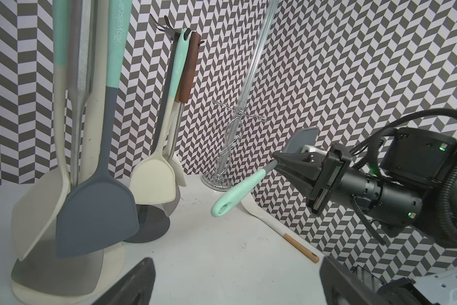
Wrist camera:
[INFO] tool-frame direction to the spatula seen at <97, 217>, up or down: down
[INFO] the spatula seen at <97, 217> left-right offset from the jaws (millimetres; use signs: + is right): -186
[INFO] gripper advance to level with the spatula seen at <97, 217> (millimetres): 118
